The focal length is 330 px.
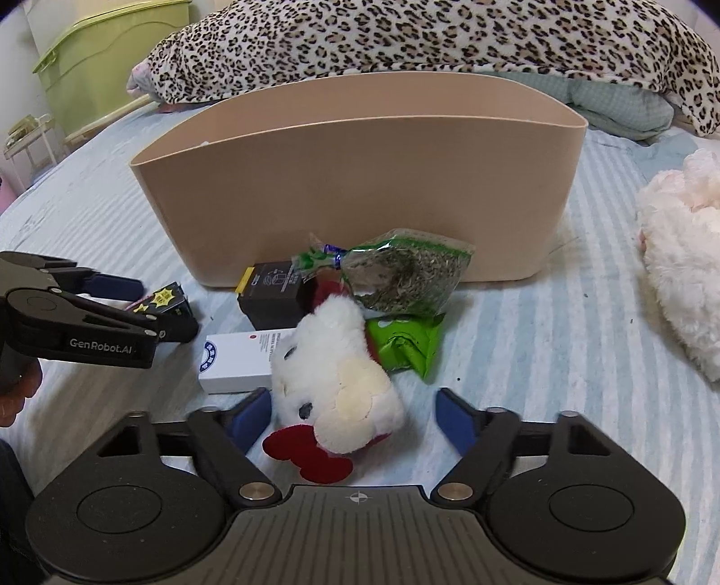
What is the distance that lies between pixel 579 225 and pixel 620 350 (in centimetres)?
13.8

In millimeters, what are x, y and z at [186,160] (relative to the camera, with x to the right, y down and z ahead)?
(-92, -83, 149)

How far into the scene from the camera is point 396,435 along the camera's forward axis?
6.24 inches

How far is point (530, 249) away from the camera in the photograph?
188 millimetres

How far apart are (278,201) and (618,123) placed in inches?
27.14

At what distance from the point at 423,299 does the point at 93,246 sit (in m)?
0.39

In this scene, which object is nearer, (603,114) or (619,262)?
(619,262)

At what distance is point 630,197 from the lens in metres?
0.29

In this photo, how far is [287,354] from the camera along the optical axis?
0.483 ft

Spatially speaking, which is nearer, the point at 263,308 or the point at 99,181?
the point at 263,308

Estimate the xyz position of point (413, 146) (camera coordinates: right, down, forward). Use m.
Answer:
(0.025, -0.078, 0.140)

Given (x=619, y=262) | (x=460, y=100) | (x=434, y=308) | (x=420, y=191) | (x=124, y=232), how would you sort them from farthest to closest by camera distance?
1. (x=124, y=232)
2. (x=460, y=100)
3. (x=619, y=262)
4. (x=434, y=308)
5. (x=420, y=191)

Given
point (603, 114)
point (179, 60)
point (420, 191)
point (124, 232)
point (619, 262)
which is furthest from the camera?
point (179, 60)

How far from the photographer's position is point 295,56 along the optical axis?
54.5 cm

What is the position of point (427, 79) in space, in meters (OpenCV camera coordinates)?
(0.067, -0.229, 0.264)

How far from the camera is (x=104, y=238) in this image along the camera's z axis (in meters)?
0.32

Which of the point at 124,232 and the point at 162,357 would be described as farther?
the point at 124,232

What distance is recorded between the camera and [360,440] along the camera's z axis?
0.12m

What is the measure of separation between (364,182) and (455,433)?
0.12 meters

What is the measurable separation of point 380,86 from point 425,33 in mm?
339

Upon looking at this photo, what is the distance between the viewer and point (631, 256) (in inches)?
8.65

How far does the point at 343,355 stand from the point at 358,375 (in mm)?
12

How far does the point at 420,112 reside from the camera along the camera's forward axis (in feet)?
0.95
